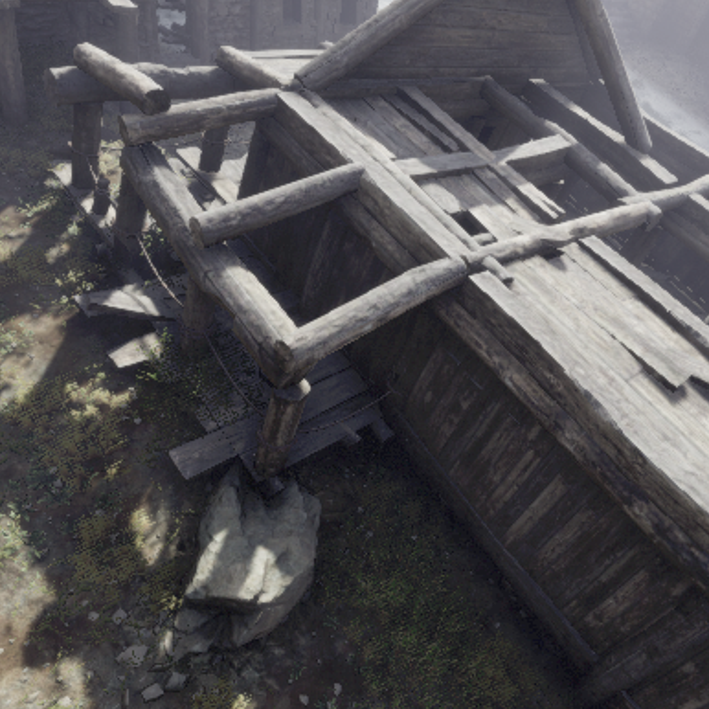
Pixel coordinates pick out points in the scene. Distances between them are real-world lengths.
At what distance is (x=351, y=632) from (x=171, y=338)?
490cm

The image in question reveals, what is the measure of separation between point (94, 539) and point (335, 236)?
518 cm

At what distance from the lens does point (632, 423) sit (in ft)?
20.1

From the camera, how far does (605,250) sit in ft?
27.6

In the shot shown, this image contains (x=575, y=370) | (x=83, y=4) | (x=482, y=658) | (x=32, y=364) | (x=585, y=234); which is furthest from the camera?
(x=83, y=4)

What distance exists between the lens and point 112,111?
14.3 metres

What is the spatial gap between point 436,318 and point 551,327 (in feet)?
5.30

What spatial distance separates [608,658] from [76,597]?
21.2 ft

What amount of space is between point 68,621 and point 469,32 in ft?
36.8

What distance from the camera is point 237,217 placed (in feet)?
25.6

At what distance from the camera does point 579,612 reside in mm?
7233

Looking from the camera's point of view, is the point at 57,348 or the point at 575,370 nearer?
the point at 575,370

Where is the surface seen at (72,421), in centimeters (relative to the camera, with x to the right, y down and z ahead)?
(-375, 93, 876)

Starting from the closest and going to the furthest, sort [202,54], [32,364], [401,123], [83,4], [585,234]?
[585,234] → [32,364] → [401,123] → [83,4] → [202,54]

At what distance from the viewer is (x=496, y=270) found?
7399 millimetres

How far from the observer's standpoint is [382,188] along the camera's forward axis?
822cm

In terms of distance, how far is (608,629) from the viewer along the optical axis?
688 centimetres

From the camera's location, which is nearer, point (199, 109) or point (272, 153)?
point (199, 109)

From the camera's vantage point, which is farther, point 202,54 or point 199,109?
point 202,54

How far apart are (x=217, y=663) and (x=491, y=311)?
527 centimetres

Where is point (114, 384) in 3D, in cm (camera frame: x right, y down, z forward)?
(-342, 46, 932)

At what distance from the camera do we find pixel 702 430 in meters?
6.36

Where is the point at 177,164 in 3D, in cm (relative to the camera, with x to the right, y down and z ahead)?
(-368, -408, 1350)
